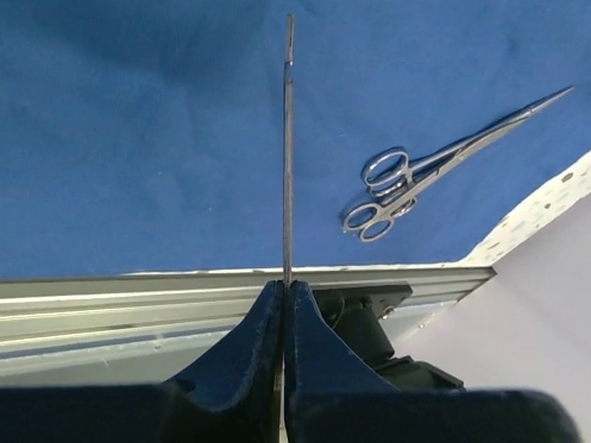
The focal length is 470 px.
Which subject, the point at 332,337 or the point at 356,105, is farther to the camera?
the point at 356,105

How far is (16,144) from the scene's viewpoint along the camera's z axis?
0.545 feet

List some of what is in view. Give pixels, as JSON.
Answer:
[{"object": "thin silver tweezer", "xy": [288, 145]}]

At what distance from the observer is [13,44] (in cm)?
13.7

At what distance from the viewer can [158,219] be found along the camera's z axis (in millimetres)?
235

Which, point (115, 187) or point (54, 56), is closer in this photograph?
point (54, 56)

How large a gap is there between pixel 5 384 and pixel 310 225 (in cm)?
23.1

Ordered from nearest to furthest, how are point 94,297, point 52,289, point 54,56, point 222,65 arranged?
point 54,56, point 222,65, point 52,289, point 94,297

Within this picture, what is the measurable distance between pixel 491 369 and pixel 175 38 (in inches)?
26.06

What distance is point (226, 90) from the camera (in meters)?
0.18

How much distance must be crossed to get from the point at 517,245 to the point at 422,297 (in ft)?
0.48

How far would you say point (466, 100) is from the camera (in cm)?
25.7

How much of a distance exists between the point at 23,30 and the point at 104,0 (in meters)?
0.03

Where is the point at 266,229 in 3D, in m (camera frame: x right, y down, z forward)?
(-0.017, 0.005, 0.287)

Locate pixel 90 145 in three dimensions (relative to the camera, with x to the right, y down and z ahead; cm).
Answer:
(-7.8, -2.9, 18.0)

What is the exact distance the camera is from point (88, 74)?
0.15m

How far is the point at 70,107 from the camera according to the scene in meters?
0.16

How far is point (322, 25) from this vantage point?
175mm
